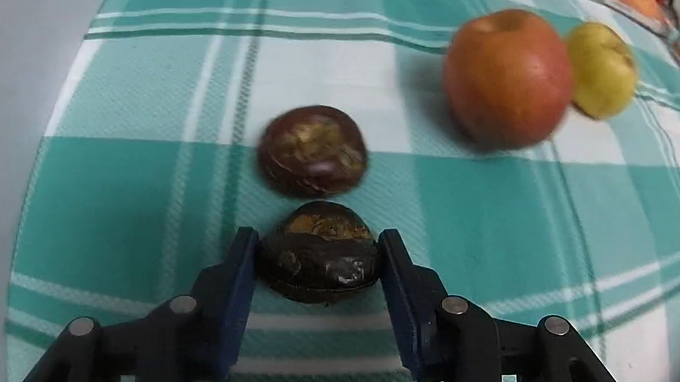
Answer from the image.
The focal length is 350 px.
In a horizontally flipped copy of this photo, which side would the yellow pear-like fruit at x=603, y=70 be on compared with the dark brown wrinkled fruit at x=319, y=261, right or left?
Left
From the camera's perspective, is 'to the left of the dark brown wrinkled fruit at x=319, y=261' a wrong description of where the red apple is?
Yes
